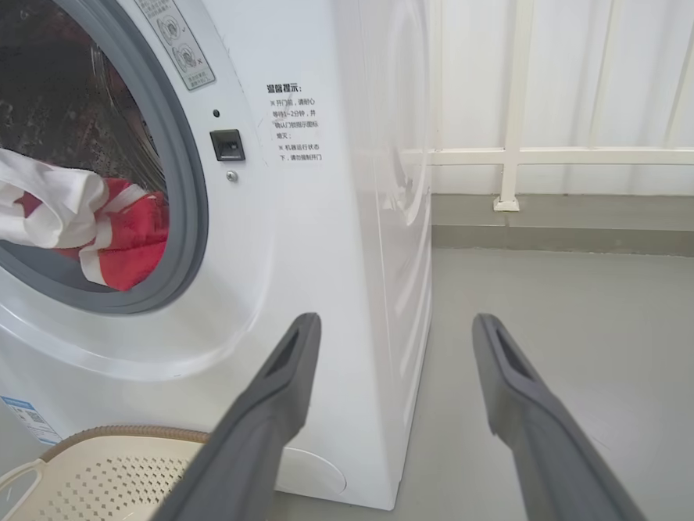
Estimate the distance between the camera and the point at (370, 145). Its depth is about 0.267 m.
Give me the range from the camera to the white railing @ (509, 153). Somewhere near 0.949 m.
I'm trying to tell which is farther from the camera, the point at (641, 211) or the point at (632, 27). The point at (641, 211) is the more distant one.
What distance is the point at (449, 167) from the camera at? Somewhere near 1.090 m.
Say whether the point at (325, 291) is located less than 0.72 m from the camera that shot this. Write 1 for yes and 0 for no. 1
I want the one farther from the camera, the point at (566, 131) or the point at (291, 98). The point at (566, 131) is farther.
